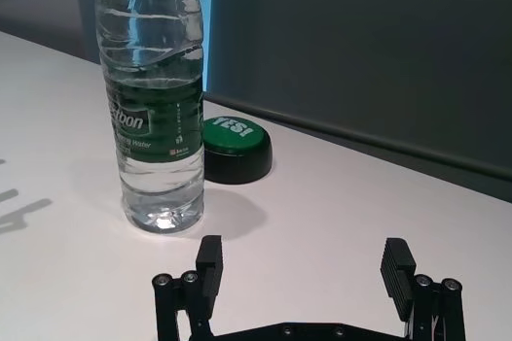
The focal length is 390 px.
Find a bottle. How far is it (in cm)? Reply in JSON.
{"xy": [149, 12], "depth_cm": 21.3}
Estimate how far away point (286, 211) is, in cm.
34.6
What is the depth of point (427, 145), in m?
0.797
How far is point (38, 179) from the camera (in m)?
0.336
